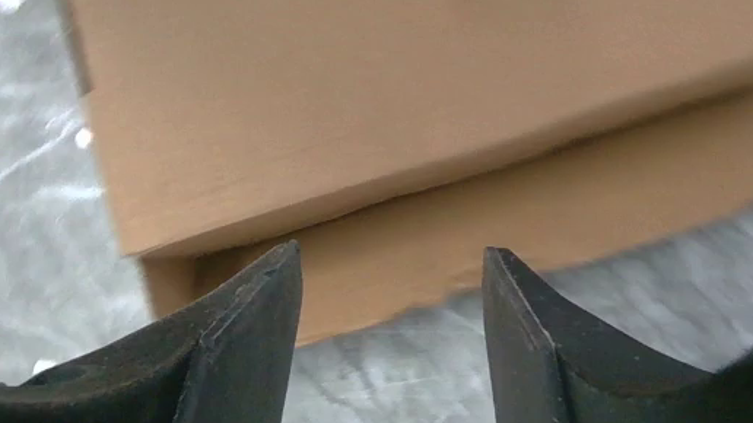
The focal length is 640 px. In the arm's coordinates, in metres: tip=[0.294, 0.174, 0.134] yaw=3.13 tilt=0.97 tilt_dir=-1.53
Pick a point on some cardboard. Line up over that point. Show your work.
Cardboard: at (381, 10)
Spot straight below the gripper: (426, 254)
Gap right in the picture ≈ -0.012 m
Gap up in the picture ≈ 0.085 m
Picture right, in the arm's axes = (cos(yaw), sin(yaw)) = (cos(3.13), sin(3.13)) = (-1.000, 0.012)
Picture up, in the arm's axes = (-sin(yaw), cos(yaw)) = (-0.012, -1.000)
Move = gap right × picture right + gap up × picture up = -0.012 × (-1.000, 0.012) + 0.085 × (-0.012, -1.000) = (0.011, -0.085) m
Goal = tip + move = (0.294, 0.174) + (0.011, -0.085) = (0.305, 0.089) m
Length of the move = √(0.011² + (-0.085)²) = 0.086 m
Lined up before moving (within 0.02 m)? 0.086 ≥ 0.02, so no
